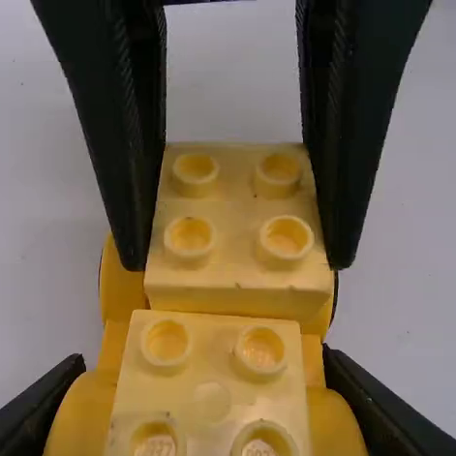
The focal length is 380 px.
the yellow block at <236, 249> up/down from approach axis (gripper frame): Up by 3.9 cm.
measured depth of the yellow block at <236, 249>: 7.1 cm.
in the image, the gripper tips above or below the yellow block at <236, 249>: Below.
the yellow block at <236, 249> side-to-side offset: Right by 0.6 cm.
